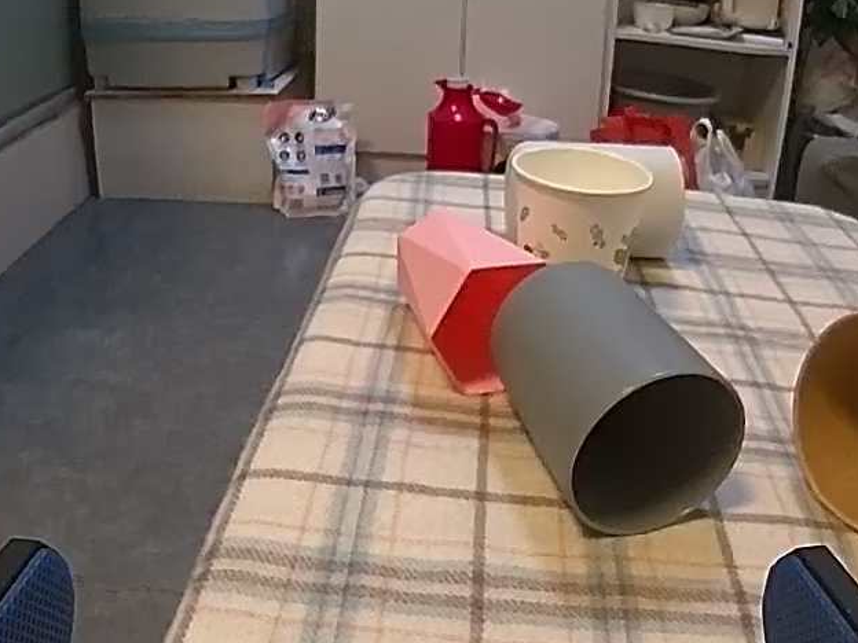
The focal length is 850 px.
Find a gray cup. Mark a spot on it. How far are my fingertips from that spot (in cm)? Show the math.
Where the fingertips would meet: pixel (414, 531), depth ≈ 13.1 cm
Gray cup: pixel (634, 426), depth ≈ 33.8 cm
Forward = object depth − fingertip depth = 33.8 − 13.1 = 20.7 cm
Right of the fingertips ≈ 9.0 cm
Down from the fingertips ≈ 1.3 cm
Straight-line distance = √(forward² + right² + down²) = √(20.7² + 9.0² + 1.3²) = 22.6 cm
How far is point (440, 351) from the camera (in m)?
0.363
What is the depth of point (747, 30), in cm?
196.8
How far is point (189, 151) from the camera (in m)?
1.989
